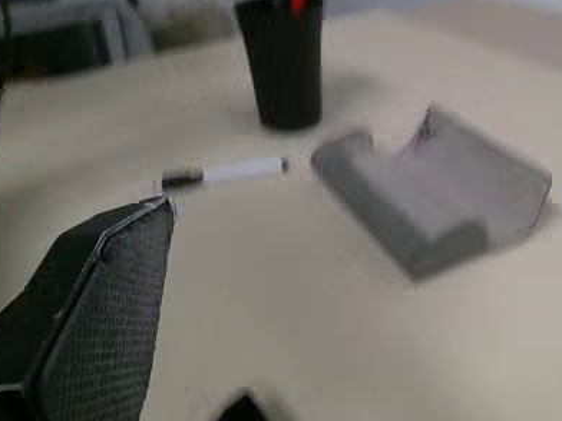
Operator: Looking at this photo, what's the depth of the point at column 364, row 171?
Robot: 40.6cm.
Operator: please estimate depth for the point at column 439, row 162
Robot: 44.1cm.
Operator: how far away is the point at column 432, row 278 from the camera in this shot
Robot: 34.4cm.
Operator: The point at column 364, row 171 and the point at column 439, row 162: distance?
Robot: 7.5cm.
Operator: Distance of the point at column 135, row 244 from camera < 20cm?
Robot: Yes.
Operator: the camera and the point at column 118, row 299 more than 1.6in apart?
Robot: Yes.
